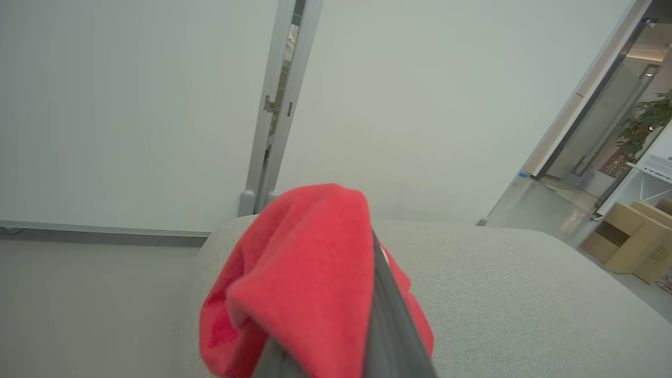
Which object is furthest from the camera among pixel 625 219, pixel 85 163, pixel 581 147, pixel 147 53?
pixel 581 147

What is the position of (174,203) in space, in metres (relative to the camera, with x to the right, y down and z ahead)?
(-0.436, 0.042, 0.686)

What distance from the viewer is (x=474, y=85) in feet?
2.45

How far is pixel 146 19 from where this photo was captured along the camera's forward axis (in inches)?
18.40

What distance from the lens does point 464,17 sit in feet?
2.07

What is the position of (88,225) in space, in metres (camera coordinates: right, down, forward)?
(-0.673, 0.103, 0.677)

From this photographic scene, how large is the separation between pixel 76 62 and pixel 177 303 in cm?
55.1

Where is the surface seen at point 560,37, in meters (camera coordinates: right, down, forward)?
(0.668, -0.449, 0.731)

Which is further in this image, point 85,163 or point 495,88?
point 495,88

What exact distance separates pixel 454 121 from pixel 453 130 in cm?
3.2

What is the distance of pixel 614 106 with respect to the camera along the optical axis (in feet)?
10.32

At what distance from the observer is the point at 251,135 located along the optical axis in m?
0.65

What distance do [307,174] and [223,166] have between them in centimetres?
23.0

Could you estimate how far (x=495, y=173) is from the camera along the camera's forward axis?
987 millimetres

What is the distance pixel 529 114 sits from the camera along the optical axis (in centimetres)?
86.9

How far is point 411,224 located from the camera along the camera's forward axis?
0.58m

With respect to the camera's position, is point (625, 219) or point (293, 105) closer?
point (293, 105)

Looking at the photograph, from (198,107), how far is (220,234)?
0.33m

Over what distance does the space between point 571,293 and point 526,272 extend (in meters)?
0.11

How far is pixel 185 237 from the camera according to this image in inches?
31.21

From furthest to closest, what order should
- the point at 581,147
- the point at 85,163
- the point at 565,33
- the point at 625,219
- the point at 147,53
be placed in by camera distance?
1. the point at 581,147
2. the point at 625,219
3. the point at 565,33
4. the point at 85,163
5. the point at 147,53

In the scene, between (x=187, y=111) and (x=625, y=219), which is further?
(x=625, y=219)

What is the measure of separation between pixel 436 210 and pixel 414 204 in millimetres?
120
